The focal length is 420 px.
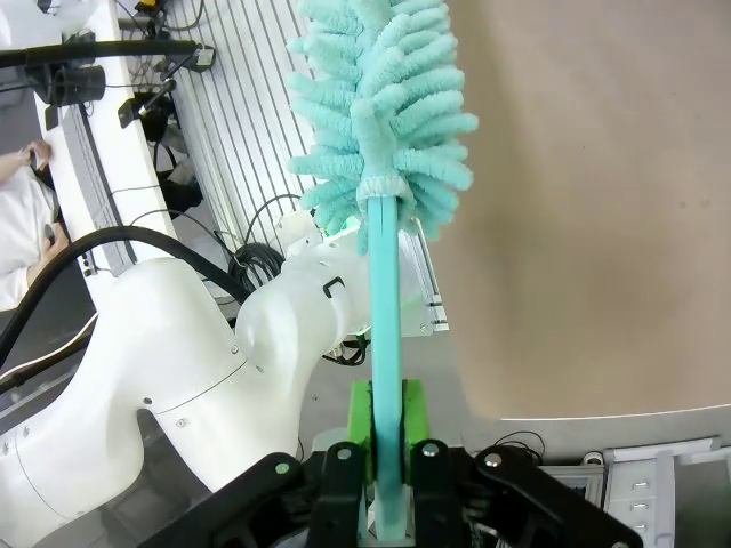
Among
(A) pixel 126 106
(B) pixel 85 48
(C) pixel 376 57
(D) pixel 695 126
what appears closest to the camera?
(C) pixel 376 57

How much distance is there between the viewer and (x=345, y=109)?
5.06 inches

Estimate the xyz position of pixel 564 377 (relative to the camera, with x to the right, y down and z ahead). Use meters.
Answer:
(0.236, 0.102, 0.416)

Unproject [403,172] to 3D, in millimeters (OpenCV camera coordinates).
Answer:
(16, -36, 128)

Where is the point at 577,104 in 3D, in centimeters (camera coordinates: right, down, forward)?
(19.6, -15.8, 30.4)

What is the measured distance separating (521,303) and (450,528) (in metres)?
0.38

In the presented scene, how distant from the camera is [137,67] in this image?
679 mm

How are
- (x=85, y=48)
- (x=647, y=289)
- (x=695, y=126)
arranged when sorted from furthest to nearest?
(x=85, y=48), (x=647, y=289), (x=695, y=126)

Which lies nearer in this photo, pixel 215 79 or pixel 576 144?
pixel 576 144

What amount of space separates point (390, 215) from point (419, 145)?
1.08 inches

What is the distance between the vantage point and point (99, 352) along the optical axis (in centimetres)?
26.9

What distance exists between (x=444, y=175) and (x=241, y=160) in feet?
2.14

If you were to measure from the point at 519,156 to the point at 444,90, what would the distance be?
26.8 cm

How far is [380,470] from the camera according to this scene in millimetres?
118

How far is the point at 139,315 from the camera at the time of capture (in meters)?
0.28

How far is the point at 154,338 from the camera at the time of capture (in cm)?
27.8

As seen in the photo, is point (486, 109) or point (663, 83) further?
point (486, 109)

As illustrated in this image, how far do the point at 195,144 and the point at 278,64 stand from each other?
0.870 feet

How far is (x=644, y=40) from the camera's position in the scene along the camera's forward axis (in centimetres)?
24.0

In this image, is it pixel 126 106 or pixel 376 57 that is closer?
pixel 376 57

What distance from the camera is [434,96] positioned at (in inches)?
4.91

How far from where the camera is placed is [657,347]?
0.34m

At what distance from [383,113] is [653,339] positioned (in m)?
0.38
